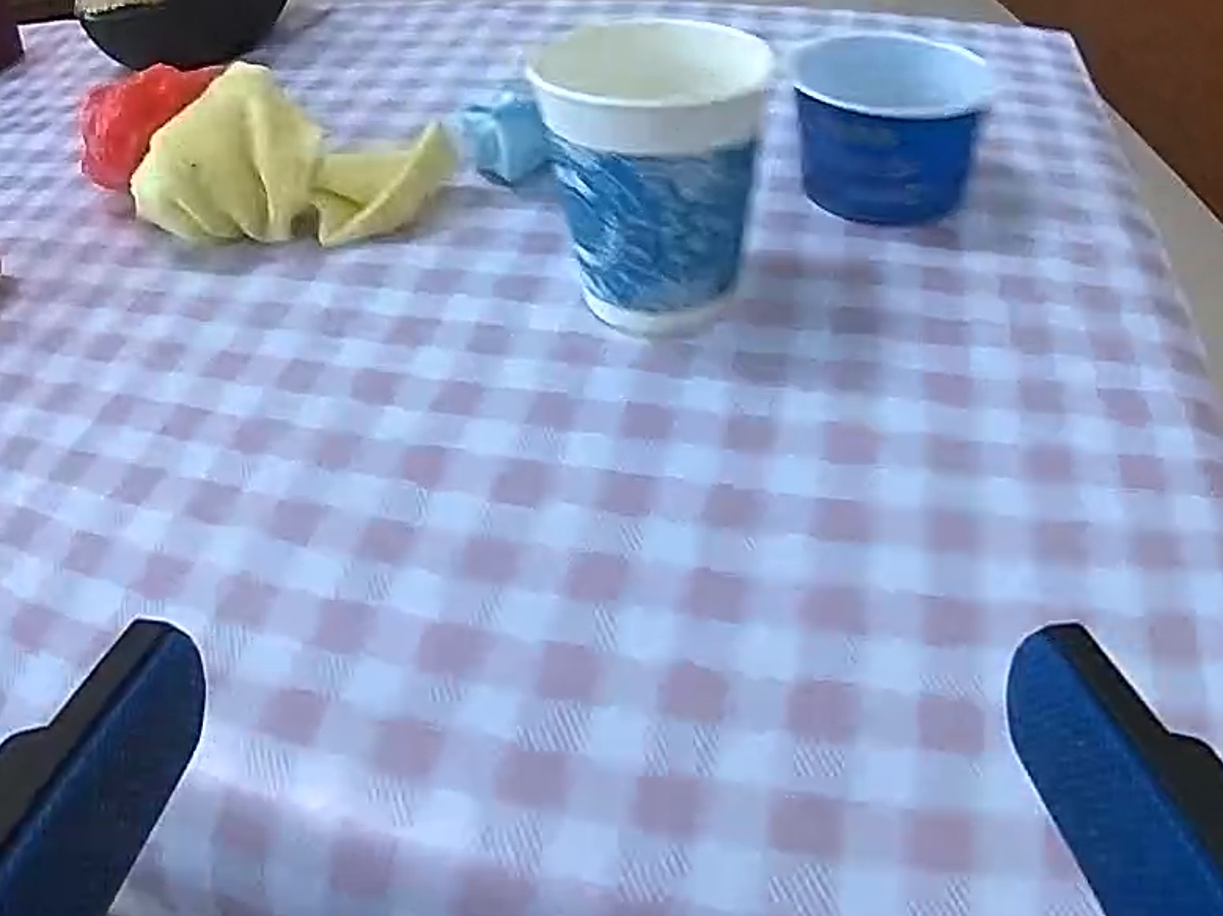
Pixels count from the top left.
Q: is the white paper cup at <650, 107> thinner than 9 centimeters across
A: yes
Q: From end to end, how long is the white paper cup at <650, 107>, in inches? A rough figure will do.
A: It measures roughly 4 inches.
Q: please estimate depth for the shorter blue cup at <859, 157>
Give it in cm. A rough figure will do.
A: Maybe 34 centimeters.
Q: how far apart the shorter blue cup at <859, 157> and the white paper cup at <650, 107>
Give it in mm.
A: Roughly 115 millimeters in a straight line.
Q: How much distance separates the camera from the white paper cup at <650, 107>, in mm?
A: 256 millimeters, roughly.
